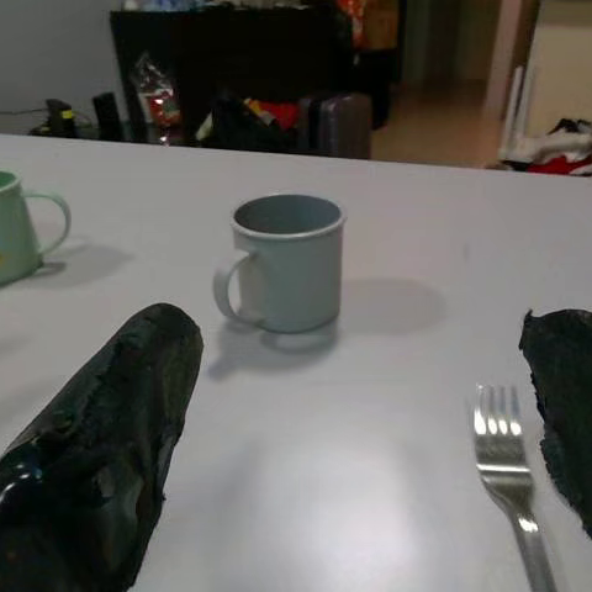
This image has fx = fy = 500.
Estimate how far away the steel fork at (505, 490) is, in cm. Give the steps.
True size ~ 2.3 cm
Endpoints: (489, 494), (533, 485)
Size in the image = sqrt((533 - 489)**2 + (494 - 485)**2) = 45 px
Depth = focal length * true size / size in the image = 500 * 2.3 / 45 = 25.6 cm
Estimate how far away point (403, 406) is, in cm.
29.5
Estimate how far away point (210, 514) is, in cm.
23.5
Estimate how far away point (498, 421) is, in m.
0.279
